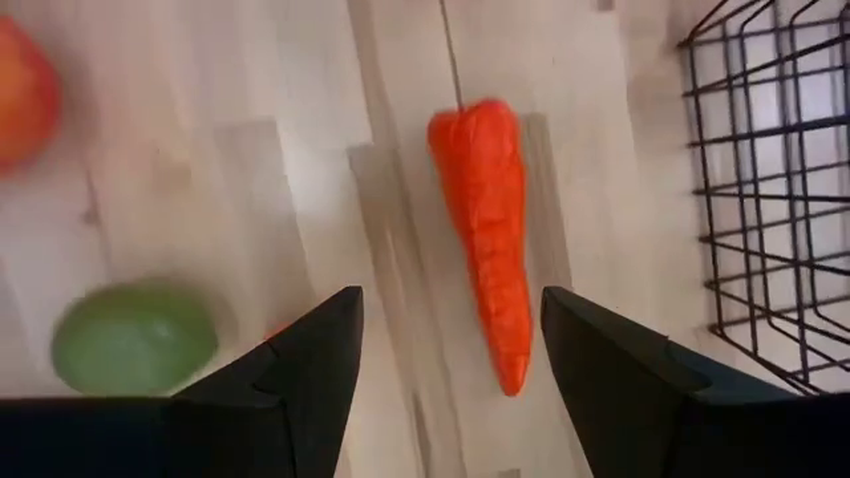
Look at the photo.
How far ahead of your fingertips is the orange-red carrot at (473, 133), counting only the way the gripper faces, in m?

0.083 metres in the pointing direction.

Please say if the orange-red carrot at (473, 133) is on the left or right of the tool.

The orange-red carrot at (473, 133)? right.

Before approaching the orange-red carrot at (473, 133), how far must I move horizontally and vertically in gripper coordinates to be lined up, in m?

Go 0.010 metres to the right and 0.033 metres up.

